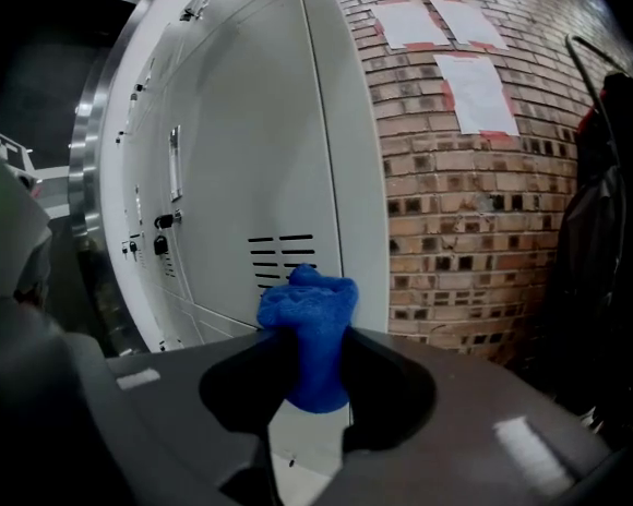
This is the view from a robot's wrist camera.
[request] Where along the depth axis is the spot at (385,346), counting from the camera, in centimeters? Answer in JSON.
[reply] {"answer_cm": 6.7}
[request] Where along the depth axis is the blue cloth at (309,322), counting from the camera, in centimeters? Answer in JSON.
[reply] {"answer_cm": 8.8}
[request] Where along the depth axis is the spot at (264,213), counting from the camera, in centimeters? Answer in JSON.
[reply] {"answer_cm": 12.4}
[request] Where along the depth axis is the spot at (344,161), counting from the camera, in centimeters? Answer in JSON.
[reply] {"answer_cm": 9.0}
